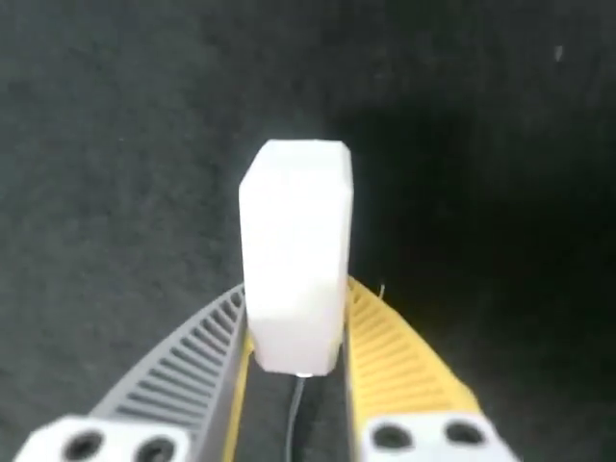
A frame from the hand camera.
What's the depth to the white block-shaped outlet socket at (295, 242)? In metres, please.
Its depth is about 0.095 m.

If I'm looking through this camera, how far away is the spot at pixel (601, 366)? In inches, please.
About 4.2 in.

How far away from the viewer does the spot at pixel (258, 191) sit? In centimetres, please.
It's roughly 9.1 cm from the lens.

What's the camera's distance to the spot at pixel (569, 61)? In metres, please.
It's roughly 0.101 m from the lens.

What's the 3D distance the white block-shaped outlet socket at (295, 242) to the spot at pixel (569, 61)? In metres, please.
0.076 m

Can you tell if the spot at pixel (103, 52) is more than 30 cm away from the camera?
no

